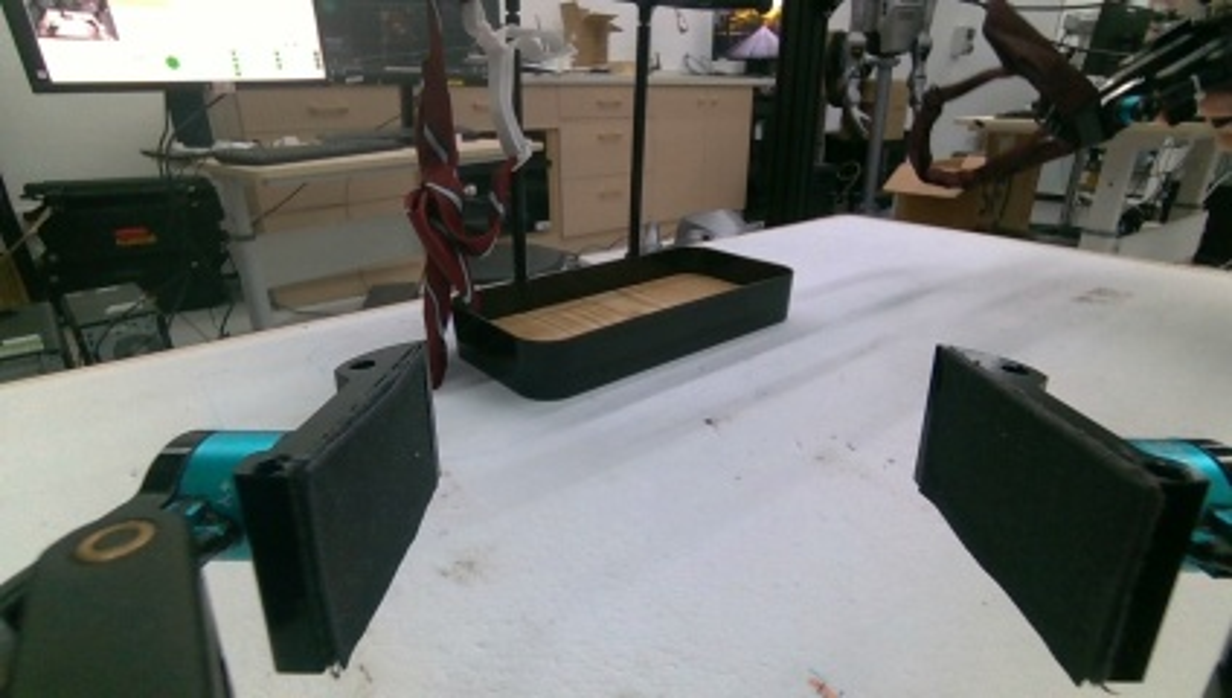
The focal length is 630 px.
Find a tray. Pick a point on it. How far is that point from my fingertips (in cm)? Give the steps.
Where the fingertips would meet: at (670, 391), depth ≈ 11.4 cm
Tray: at (631, 298), depth ≈ 41.9 cm
Ahead = object depth - fingertip depth = 41.9 - 11.4 = 30.5 cm
Right of the fingertips ≈ 0.1 cm
Down from the fingertips ≈ -4.1 cm
Distance = sqrt(ahead^2 + right^2 + down^2) = sqrt(30.5^2 + 0.1^2 + (-4.1)^2) = 30.8 cm
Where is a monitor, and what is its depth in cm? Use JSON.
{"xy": [97, 45], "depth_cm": 124.4}
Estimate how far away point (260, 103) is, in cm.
213.6
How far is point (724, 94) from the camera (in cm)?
323.0
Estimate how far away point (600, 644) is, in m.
0.170
